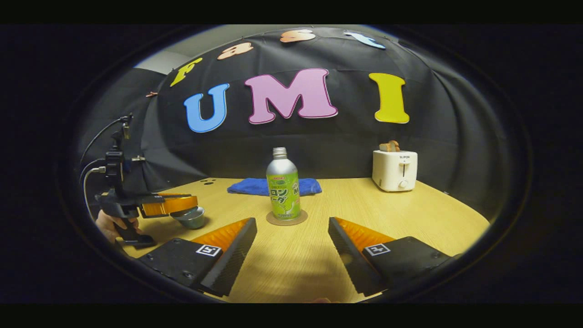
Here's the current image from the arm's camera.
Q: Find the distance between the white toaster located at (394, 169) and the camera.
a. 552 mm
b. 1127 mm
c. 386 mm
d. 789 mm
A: c.
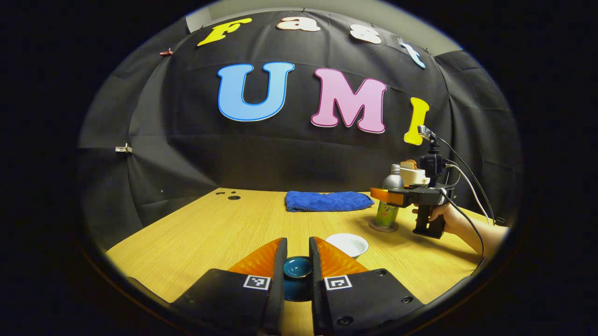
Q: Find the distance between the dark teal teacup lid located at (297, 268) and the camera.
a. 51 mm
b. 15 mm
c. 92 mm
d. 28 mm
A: c.
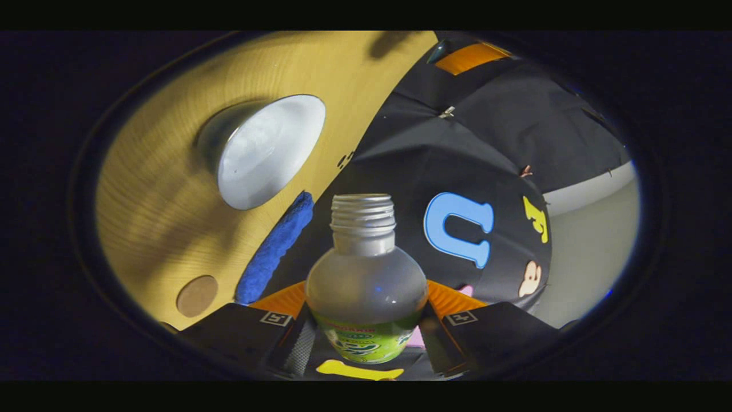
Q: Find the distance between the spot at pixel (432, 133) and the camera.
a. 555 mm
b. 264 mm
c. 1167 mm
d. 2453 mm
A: a.
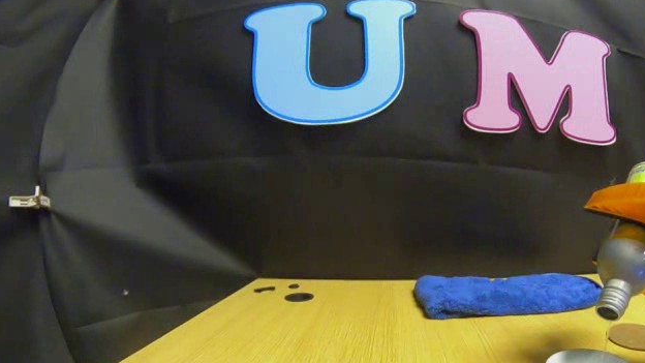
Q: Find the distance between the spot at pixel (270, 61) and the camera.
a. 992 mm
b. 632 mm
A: b.
